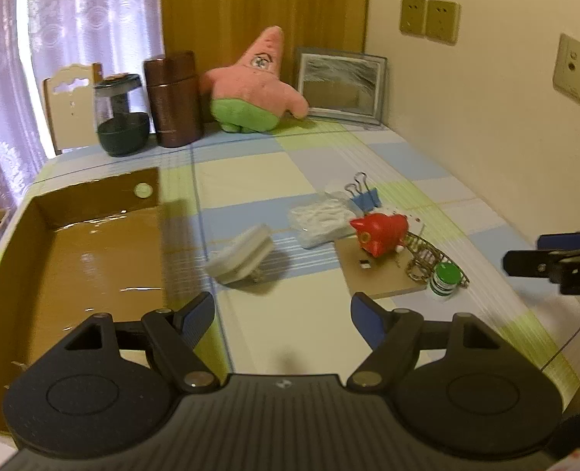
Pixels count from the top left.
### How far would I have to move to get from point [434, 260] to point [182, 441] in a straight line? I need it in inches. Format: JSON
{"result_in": 12.2}

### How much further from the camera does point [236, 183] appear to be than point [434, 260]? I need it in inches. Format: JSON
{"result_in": 5.8}

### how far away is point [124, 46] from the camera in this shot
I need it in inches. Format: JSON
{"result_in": 39.7}

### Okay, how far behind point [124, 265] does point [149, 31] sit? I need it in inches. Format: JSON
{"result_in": 27.4}

